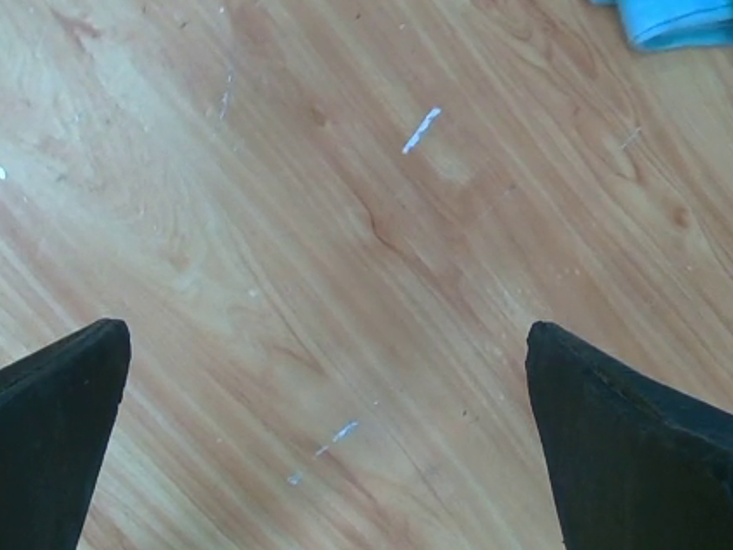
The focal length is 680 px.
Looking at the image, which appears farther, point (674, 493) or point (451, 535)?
point (451, 535)

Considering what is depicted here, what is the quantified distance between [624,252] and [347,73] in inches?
6.22

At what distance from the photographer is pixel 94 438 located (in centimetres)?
13.2

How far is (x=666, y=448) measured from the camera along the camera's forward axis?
0.09 metres

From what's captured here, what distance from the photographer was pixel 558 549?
13.14 inches

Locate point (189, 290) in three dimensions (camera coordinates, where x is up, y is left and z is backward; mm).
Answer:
(-7, 79, -301)

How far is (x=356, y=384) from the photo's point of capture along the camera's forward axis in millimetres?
314

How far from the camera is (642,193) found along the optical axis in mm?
327

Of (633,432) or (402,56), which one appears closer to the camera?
(633,432)

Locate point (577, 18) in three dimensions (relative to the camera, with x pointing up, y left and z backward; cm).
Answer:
(12.2, -10.0, -31.7)

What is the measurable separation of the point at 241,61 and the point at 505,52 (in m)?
0.12

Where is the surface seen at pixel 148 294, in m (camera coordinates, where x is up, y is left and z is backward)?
(-0.008, 0.097, -0.299)

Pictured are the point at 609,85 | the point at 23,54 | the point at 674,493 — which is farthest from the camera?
the point at 609,85

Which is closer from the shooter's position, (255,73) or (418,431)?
(255,73)

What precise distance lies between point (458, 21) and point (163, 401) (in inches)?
8.65

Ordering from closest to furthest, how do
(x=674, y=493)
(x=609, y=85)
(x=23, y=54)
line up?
(x=674, y=493), (x=23, y=54), (x=609, y=85)

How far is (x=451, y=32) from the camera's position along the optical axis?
30.9cm

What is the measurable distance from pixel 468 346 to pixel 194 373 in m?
0.13

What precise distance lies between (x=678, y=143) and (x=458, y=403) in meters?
0.17

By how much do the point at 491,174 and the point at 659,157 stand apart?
0.279ft

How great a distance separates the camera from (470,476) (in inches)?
12.79

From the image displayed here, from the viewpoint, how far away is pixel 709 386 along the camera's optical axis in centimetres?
33.9

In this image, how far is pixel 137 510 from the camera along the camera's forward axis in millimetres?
304
